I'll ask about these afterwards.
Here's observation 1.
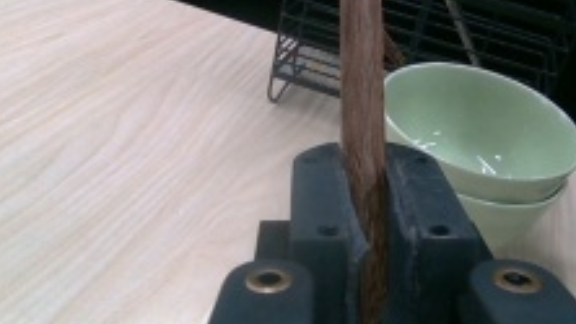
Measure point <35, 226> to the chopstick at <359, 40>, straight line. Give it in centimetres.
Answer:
25.9 centimetres
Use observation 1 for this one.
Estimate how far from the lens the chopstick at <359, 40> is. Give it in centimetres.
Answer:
10.5 centimetres
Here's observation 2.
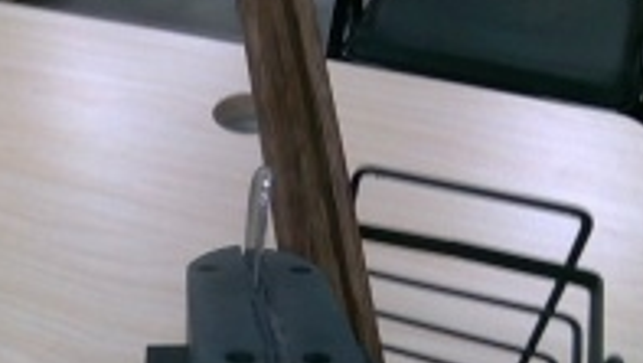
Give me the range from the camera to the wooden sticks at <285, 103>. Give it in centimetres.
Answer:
19.9 centimetres
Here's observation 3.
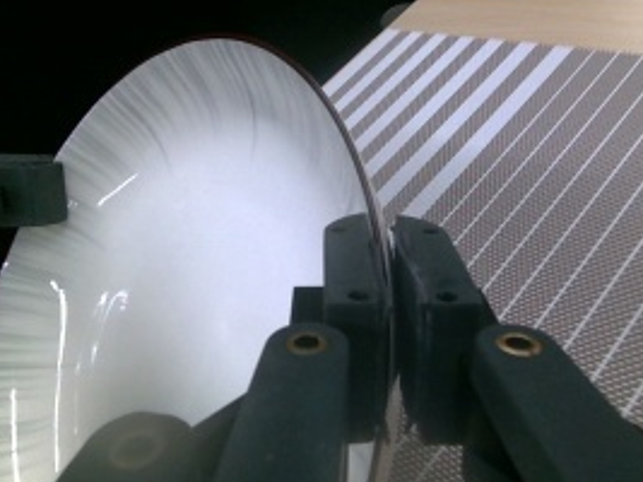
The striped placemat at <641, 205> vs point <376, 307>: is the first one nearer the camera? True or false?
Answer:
false
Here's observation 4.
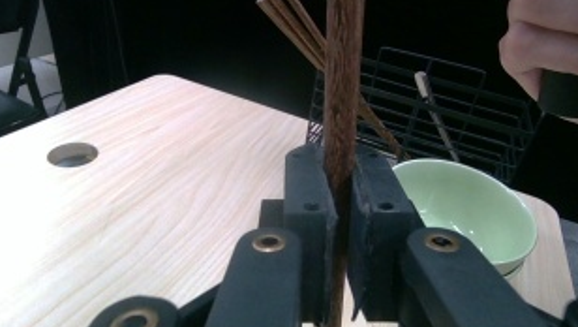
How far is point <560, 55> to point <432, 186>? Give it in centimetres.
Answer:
21.7 centimetres
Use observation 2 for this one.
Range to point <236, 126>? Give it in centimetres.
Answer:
48.2 centimetres
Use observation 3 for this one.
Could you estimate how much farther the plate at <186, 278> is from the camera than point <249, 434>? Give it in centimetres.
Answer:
13.5 centimetres
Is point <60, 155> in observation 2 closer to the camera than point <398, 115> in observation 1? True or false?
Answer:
false
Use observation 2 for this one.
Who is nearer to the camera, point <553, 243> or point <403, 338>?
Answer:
point <403, 338>
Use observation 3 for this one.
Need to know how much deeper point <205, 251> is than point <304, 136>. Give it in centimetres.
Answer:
3.3 centimetres
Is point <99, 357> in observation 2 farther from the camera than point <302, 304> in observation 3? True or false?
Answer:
true
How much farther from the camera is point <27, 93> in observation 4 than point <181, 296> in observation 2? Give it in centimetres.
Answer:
76.9 centimetres
